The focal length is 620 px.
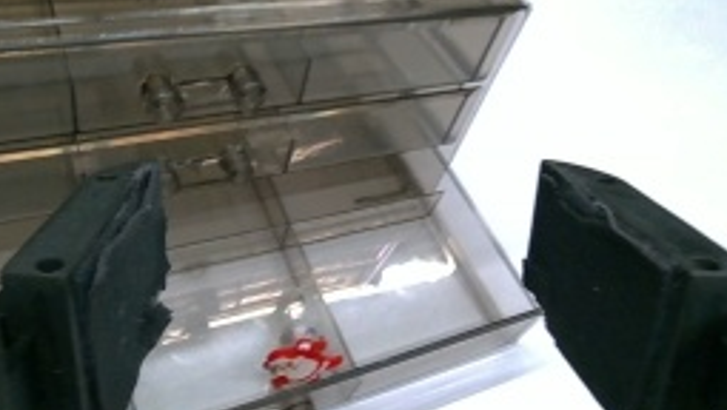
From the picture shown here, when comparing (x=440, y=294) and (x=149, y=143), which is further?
(x=440, y=294)

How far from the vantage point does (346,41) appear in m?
0.192

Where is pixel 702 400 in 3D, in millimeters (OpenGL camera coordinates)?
(41, -24, -78)

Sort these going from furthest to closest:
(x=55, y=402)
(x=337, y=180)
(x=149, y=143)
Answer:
(x=337, y=180), (x=149, y=143), (x=55, y=402)

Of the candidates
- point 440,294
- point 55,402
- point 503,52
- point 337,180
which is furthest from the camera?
point 337,180

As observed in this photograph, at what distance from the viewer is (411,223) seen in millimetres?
278

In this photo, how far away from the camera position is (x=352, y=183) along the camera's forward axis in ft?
0.928

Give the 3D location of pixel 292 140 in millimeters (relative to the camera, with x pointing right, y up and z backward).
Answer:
(-25, 22, -215)

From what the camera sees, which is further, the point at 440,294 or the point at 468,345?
the point at 440,294

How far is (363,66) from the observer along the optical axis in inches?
8.04

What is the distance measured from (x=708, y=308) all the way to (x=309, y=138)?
15.9cm

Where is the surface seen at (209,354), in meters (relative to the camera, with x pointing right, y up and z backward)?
(-0.055, -0.053, -0.215)

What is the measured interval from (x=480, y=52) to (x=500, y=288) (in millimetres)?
101

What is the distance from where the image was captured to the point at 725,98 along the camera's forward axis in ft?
1.397

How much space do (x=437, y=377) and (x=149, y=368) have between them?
0.105 metres

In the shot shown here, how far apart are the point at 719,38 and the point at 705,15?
28 mm

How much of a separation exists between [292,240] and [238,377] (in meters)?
0.063

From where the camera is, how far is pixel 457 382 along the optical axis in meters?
0.236

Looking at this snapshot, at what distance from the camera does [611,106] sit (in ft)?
1.259

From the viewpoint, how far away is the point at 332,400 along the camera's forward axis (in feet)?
0.671

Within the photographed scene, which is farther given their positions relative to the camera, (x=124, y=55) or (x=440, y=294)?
(x=440, y=294)

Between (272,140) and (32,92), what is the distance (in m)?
0.078

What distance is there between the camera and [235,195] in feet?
0.855
